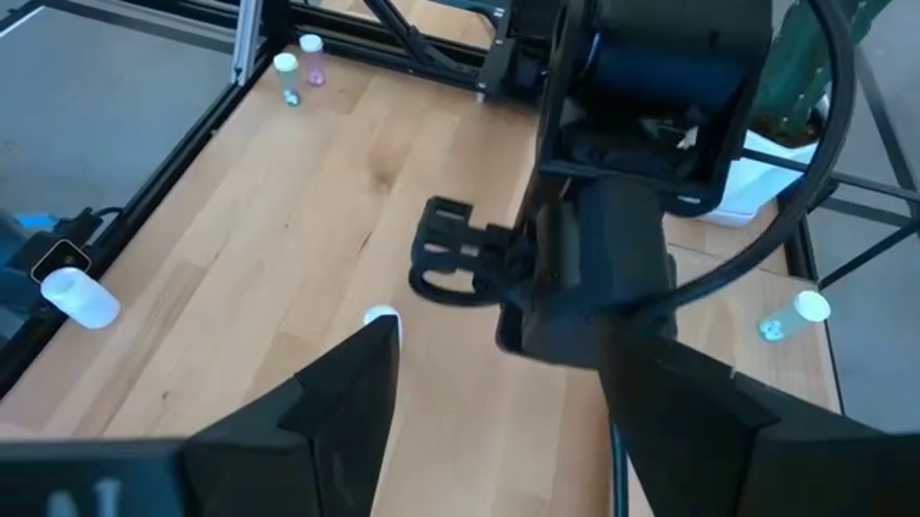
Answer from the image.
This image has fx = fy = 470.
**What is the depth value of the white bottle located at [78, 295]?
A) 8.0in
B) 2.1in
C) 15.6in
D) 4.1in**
C

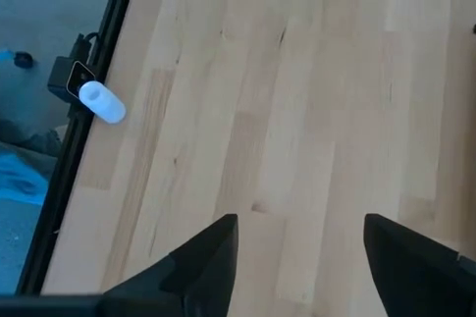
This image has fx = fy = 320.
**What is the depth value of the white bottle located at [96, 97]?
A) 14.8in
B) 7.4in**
A

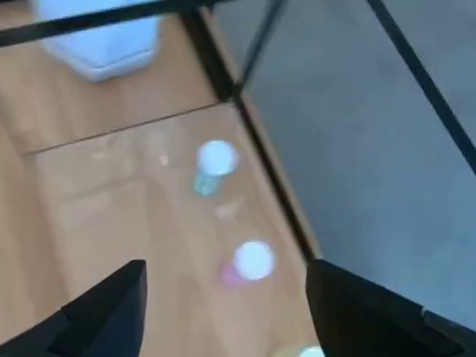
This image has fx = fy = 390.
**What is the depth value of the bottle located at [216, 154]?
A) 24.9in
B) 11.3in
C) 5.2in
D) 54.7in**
B

